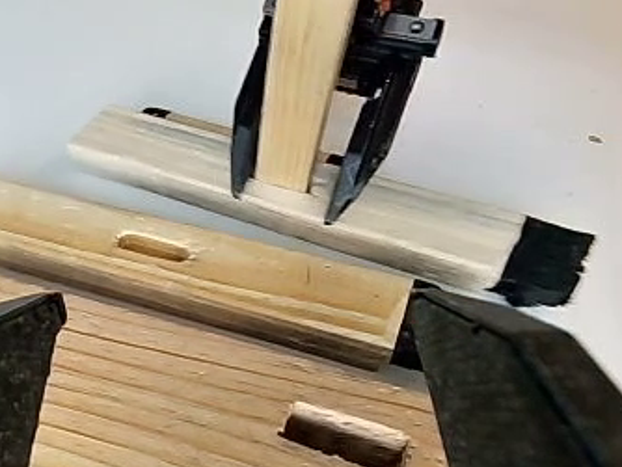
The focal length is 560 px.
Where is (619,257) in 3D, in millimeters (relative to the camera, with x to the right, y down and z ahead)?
(137, 12, 282)

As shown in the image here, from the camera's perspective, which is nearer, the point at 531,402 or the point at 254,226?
the point at 531,402

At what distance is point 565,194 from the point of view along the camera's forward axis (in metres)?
0.32

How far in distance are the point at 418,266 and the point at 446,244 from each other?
1.5cm

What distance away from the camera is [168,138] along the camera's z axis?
0.28 meters

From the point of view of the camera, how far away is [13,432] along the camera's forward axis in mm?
71

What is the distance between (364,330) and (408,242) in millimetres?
59

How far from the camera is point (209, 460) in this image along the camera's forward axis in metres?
0.15

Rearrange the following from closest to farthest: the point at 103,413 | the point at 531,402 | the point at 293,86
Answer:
the point at 531,402 → the point at 103,413 → the point at 293,86

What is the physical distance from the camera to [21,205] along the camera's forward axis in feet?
0.73

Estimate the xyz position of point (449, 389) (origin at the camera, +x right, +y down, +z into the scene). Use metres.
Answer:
(0.020, 0.023, 0.086)

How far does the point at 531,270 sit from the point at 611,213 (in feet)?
0.27

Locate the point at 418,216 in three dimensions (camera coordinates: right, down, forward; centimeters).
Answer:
(4.6, -0.7, 26.1)

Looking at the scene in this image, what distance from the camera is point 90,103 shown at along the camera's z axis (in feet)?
1.07

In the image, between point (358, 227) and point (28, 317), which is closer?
point (28, 317)

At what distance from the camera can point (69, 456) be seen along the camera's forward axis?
0.478 feet

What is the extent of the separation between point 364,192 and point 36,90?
21.2cm

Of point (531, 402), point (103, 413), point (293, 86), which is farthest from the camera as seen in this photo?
point (293, 86)

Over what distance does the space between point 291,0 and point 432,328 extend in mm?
157

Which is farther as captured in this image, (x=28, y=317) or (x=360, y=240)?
(x=360, y=240)

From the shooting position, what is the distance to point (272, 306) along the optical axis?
20.6 centimetres

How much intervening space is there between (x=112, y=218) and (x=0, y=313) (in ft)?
0.52

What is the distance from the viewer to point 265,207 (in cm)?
25.4
